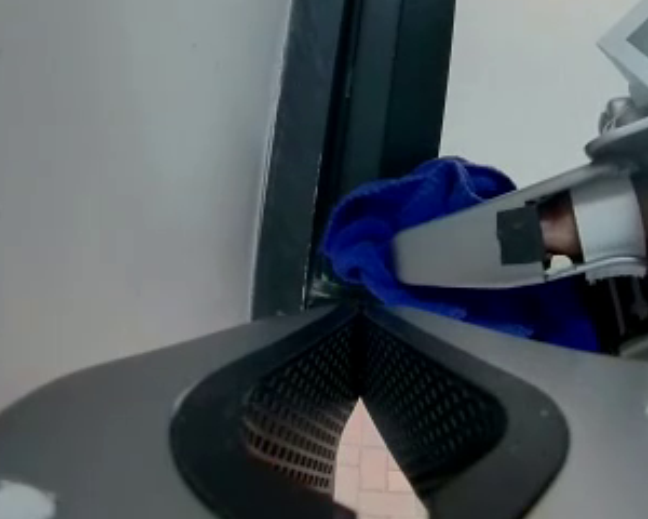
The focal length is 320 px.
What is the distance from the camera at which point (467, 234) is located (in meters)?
0.12

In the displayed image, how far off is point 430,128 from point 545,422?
16.4 cm

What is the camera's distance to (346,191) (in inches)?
7.97

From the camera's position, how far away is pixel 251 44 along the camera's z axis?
5.24 inches

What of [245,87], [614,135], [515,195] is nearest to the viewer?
[614,135]

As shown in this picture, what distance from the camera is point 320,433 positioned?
0.10 m

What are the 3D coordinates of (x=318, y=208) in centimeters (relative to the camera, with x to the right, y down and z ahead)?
(-0.3, -3.0, 19.5)

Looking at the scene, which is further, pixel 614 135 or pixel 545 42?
pixel 545 42

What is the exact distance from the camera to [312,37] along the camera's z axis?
0.15m

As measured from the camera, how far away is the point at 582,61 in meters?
0.21

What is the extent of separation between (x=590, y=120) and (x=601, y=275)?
0.24 m

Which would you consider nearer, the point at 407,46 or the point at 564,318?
the point at 564,318

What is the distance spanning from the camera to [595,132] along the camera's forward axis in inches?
9.01

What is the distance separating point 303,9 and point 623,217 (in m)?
0.18

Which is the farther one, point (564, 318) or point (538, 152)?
point (538, 152)

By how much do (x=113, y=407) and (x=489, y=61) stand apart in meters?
0.31

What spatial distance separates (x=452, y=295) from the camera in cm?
13.8

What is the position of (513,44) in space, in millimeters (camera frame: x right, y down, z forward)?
(166, -178, 212)

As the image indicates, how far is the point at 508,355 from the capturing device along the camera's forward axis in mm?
75

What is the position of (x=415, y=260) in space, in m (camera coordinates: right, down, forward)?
(0.039, 0.001, 0.141)

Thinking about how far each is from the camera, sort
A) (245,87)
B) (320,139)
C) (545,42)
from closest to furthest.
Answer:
(245,87)
(320,139)
(545,42)

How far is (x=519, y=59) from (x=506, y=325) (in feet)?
0.77

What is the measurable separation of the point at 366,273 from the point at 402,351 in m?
0.06
